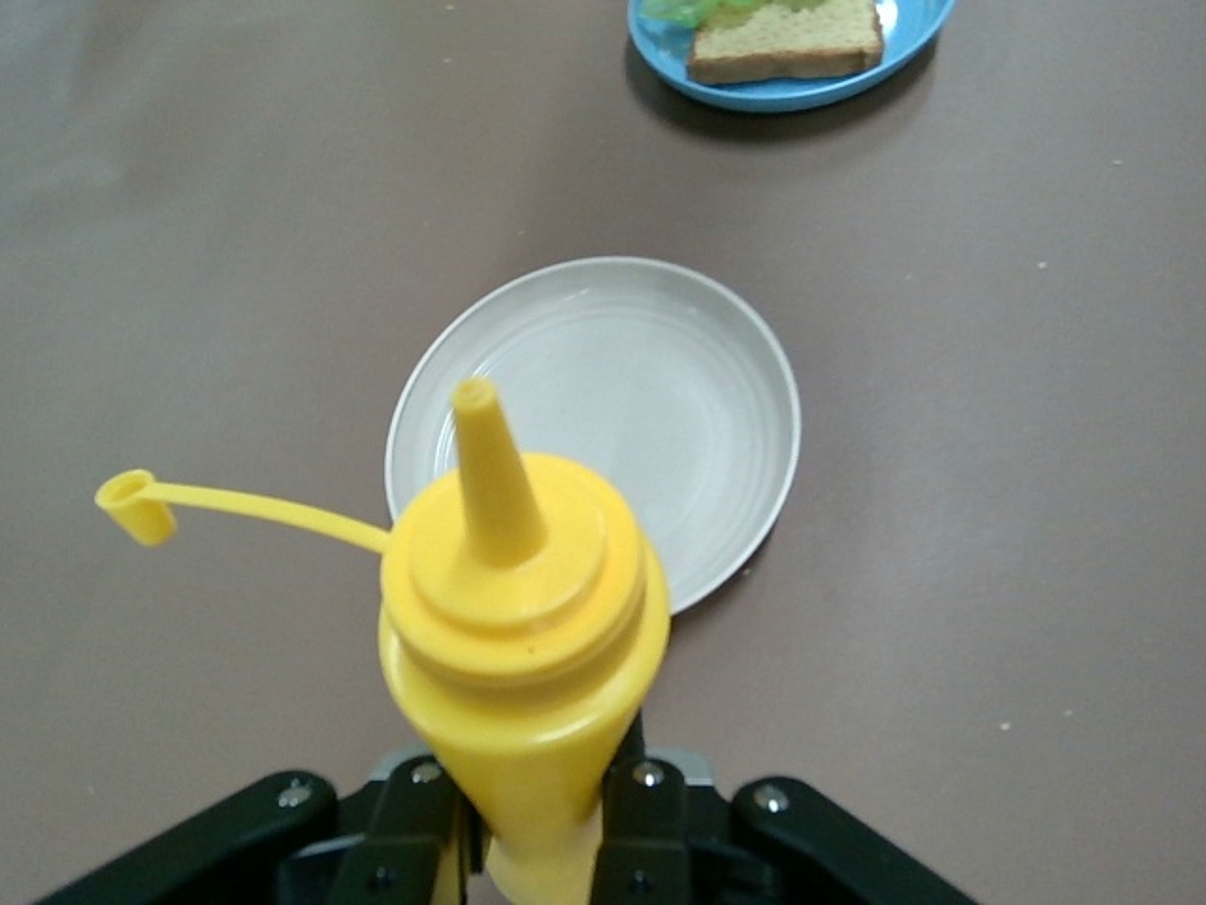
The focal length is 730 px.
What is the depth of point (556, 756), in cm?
10.1
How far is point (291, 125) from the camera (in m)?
0.52
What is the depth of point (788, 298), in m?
0.38
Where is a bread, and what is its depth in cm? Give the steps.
Location: (822, 38)
Endpoints: (694, 45), (880, 33)
Span in pixels = sqrt((880 - 694)^2 + (45 - 33)^2) = 186 px
Physical span: about 10.8 cm
Distance from the camera = focal length * physical span / span in pixels = 730 * 10.8 / 186 = 42.4 cm
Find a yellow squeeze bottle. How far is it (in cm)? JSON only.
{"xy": [524, 598], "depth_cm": 9.4}
